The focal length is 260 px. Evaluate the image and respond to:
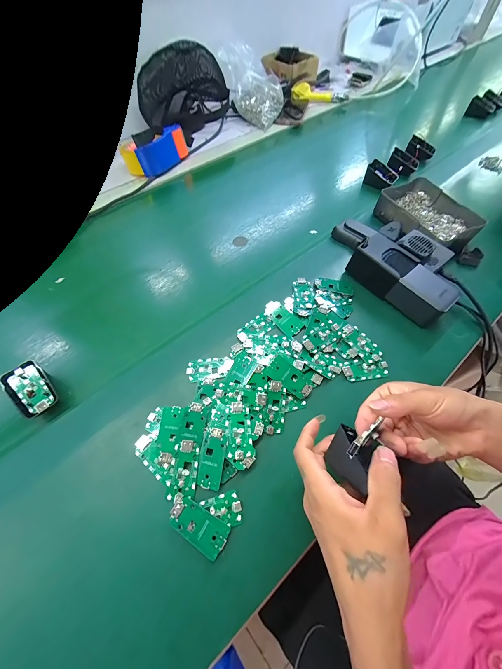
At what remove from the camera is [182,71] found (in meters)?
0.739

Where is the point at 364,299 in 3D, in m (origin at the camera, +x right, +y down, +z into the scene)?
(0.187, -0.058, 0.429)

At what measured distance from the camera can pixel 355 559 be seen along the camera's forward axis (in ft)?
0.592

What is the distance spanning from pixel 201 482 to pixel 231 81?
3.411 feet

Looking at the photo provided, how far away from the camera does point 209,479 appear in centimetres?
29.2

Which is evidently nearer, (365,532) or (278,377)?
(365,532)

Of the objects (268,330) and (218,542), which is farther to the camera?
(268,330)

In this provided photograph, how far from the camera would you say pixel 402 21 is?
2.748 ft

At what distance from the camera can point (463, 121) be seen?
830mm

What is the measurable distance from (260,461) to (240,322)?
0.196m

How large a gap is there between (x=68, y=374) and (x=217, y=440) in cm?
26.2

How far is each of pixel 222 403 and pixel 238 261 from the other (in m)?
0.271

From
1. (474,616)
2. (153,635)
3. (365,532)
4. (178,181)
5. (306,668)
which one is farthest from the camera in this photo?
(178,181)

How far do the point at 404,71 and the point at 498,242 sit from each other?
0.906 m

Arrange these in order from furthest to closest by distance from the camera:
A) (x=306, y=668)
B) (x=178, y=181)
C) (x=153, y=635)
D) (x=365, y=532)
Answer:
1. (x=178, y=181)
2. (x=306, y=668)
3. (x=153, y=635)
4. (x=365, y=532)

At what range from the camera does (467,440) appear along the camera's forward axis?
0.804 feet

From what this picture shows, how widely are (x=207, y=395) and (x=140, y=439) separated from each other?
0.308ft

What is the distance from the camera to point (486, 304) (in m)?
0.432

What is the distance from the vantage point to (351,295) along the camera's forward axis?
42.2cm

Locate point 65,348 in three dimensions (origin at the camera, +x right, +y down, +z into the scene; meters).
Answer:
(-0.298, 0.023, 0.417)

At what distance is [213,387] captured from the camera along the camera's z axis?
1.135 feet

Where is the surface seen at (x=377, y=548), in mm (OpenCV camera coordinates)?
(86, 145, 176)
